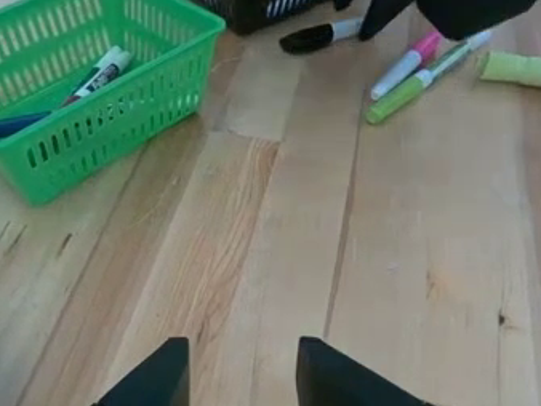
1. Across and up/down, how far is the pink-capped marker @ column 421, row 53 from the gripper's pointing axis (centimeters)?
right by 13.6; up by 7.6
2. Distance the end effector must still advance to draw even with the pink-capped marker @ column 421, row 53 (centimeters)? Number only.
27.3
